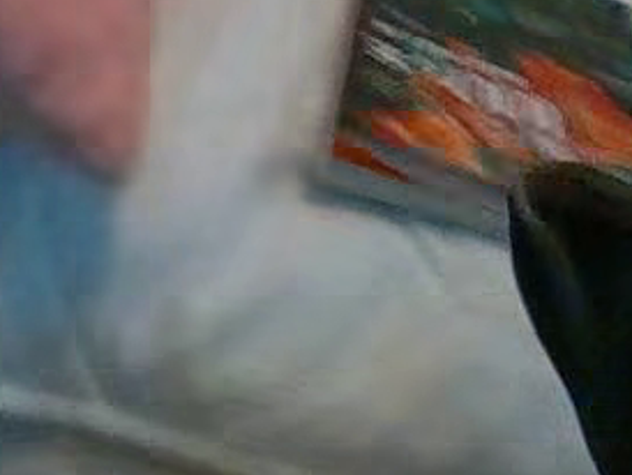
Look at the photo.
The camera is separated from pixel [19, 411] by 309 millimeters.
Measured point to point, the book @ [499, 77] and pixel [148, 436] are 201 millimeters apart.
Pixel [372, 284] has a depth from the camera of 322 millimeters.
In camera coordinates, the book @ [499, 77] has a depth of 393 millimeters.
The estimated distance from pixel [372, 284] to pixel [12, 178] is 125 millimeters.
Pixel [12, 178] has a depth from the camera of 301 millimeters.
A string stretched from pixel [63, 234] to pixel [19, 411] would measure 61 millimeters.
